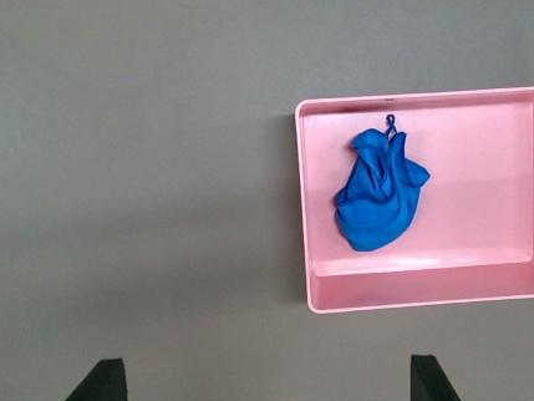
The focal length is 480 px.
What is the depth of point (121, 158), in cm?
61.6
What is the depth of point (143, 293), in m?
0.643
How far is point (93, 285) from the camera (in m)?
0.640
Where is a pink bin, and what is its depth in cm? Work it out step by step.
Position in the image: (494, 232)
Edge pixels: (440, 94), (452, 302)
Size in pixels = √((452 - 440)² + (302 - 94)²) = 208 px
Real size ≈ 25.4 cm
Distance from the camera = focal length · real size / size in pixels = 480 · 25.4 / 208 = 58.6 cm
